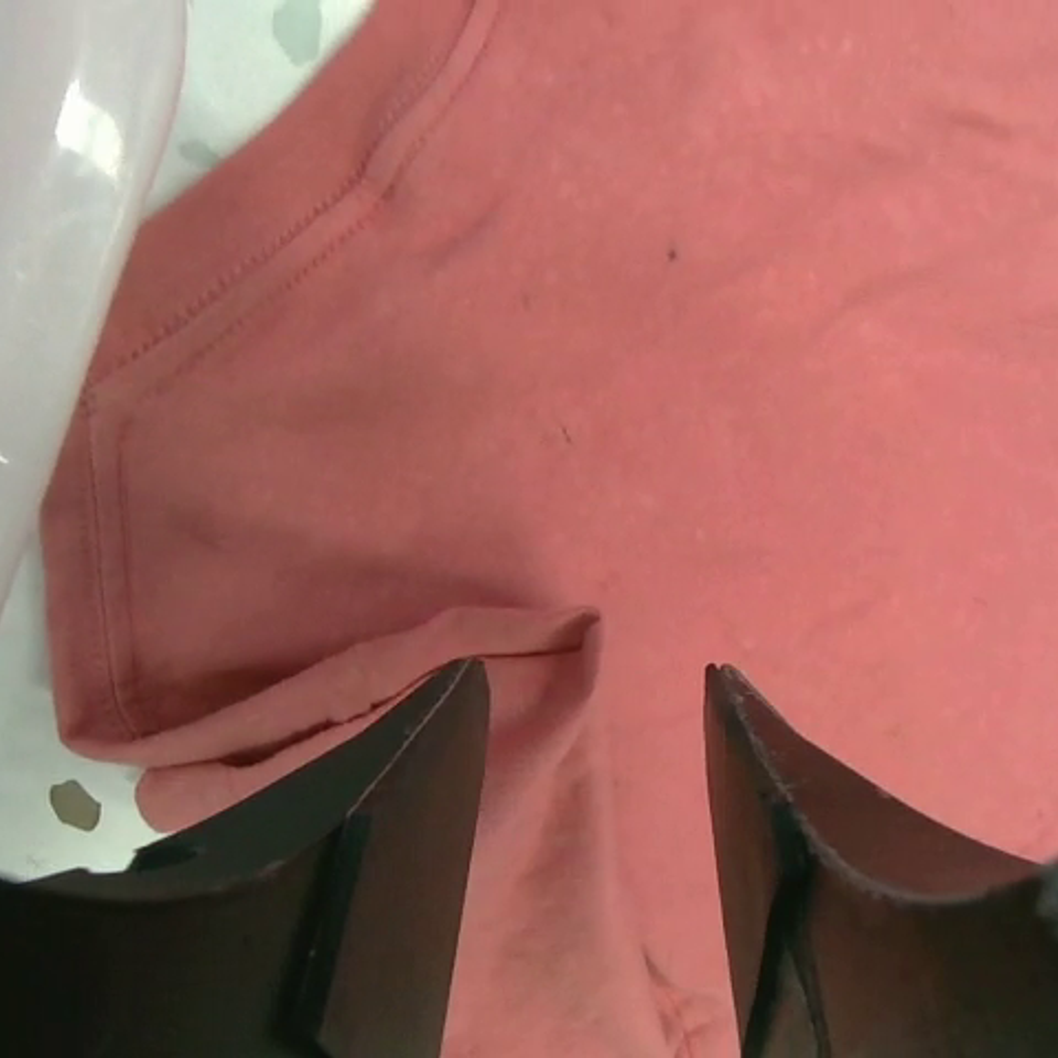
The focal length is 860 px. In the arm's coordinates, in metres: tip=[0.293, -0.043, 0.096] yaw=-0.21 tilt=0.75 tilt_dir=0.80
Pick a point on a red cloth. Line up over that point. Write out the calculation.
Red cloth: at (803, 331)
Where the gripper would land: (456, 560)
Offset right in the picture ≈ 0.107 m
Offset up in the picture ≈ 0.059 m
Picture right, in the arm's axes = (cos(yaw), sin(yaw)) = (cos(-0.21), sin(-0.21)) = (0.978, -0.208)
Picture up, in the arm's axes = (-sin(yaw), cos(yaw)) = (0.208, 0.978)
Move = offset right * picture right + offset up * picture up = 0.107 * (0.978, -0.208) + 0.059 * (0.208, 0.978) = (0.117, 0.035) m
New position = tip + move = (0.293, -0.043) + (0.117, 0.035) = (0.410, -0.008) m
Distance to move = sqrt(0.117^2 + 0.035^2) = 0.122 m
Lined up already (within 0.02 m)? 0.122 >= 0.02, so no
